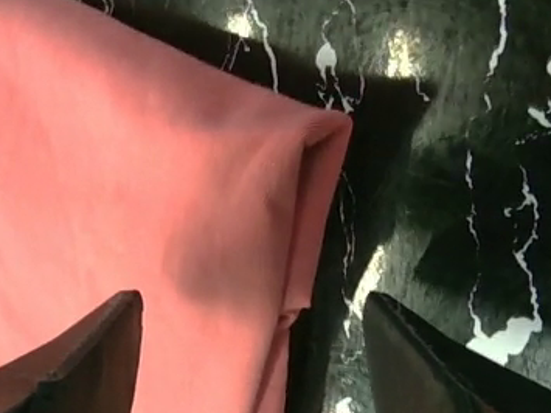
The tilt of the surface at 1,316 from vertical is 88 degrees.
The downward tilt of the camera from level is 50 degrees.
